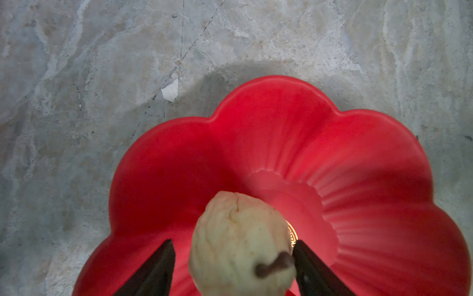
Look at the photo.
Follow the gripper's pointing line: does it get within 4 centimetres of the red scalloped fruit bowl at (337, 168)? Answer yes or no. No.
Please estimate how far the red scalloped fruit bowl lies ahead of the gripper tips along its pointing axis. Around 5.9 centimetres forward.
